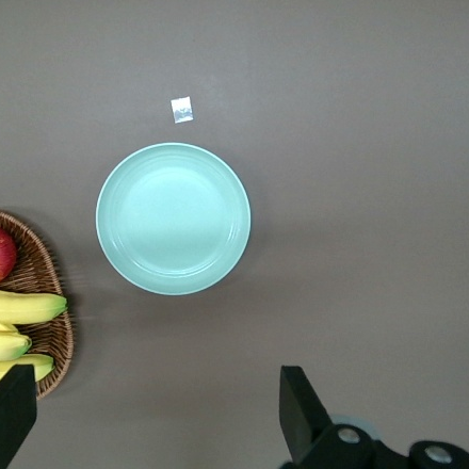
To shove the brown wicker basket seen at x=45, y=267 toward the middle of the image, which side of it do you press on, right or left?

left

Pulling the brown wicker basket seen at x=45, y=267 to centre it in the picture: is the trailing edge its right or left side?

left

